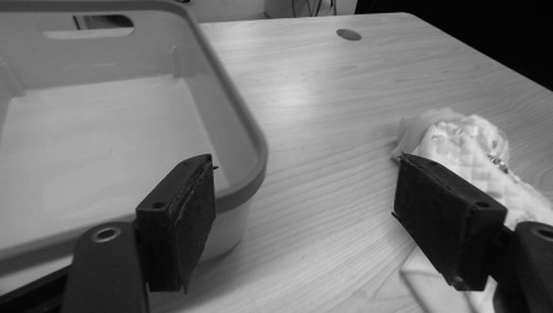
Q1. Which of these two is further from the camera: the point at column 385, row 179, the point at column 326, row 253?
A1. the point at column 385, row 179

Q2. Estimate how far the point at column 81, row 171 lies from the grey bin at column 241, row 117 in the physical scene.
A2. roughly 16.1 cm

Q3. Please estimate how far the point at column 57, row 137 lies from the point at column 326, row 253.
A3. roughly 26.9 cm

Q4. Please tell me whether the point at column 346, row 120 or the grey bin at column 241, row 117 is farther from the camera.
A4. the point at column 346, row 120

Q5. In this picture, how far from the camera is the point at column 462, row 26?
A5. roughly 78.1 cm

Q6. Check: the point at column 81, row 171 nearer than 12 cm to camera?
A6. no

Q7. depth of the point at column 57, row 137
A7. roughly 26.6 cm

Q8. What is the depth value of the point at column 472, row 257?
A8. roughly 6.9 cm

